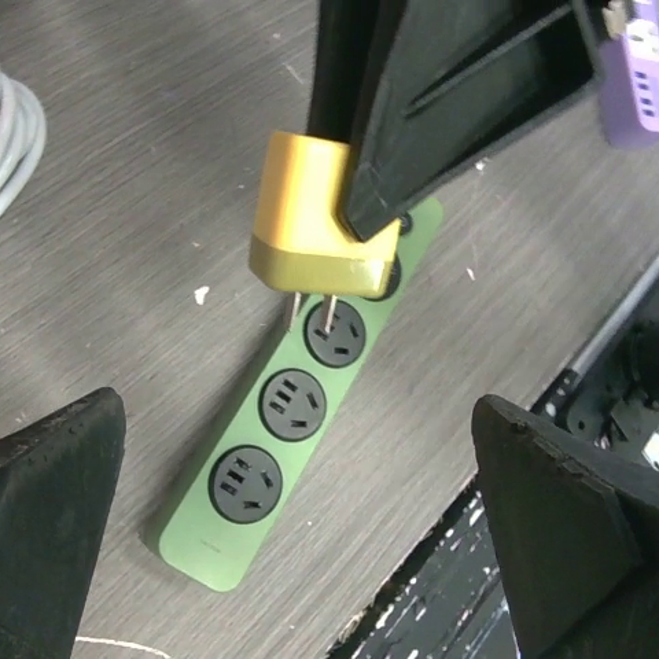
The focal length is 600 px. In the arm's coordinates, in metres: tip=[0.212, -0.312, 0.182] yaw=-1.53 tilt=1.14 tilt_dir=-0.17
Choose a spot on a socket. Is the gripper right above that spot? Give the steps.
Socket: pixel (291, 405)
Spot straight below the gripper: (162, 435)
Offset right in the picture ~ 0.056 m
Offset up in the picture ~ 0.015 m
Picture right, in the arm's axes = (cos(yaw), sin(yaw)) = (cos(-1.53), sin(-1.53)) = (0.041, -0.999)
Picture up, in the arm's axes = (-sin(yaw), cos(yaw)) = (0.999, 0.041)
Move = offset right * picture right + offset up * picture up = 0.056 * (0.041, -0.999) + 0.015 * (0.999, 0.041) = (0.017, -0.055) m
Target = tip + move = (0.212, -0.312) + (0.017, -0.055) = (0.229, -0.367) m
Length of the move = sqrt(0.017**2 + (-0.055)**2) = 0.058 m
Lined up (within 0.02 m)? 0.058 >= 0.02, so no
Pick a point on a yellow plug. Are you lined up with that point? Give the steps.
Yellow plug: pixel (308, 257)
Spot straight below the gripper: (162, 435)
Offset right in the picture ~ 0.008 m
Offset up in the picture ~ 0.044 m
Picture right, in the arm's axes = (cos(yaw), sin(yaw)) = (cos(-1.53), sin(-1.53)) = (0.041, -0.999)
Picture up, in the arm's axes = (-sin(yaw), cos(yaw)) = (0.999, 0.041)
Move = offset right * picture right + offset up * picture up = 0.008 * (0.041, -0.999) + 0.044 * (0.999, 0.041) = (0.044, -0.006) m
Target = tip + move = (0.212, -0.312) + (0.044, -0.006) = (0.256, -0.318) m
Length of the move = sqrt(0.044**2 + (-0.006)**2) = 0.044 m
Lined up (within 0.02 m)? 0.044 >= 0.02, so no
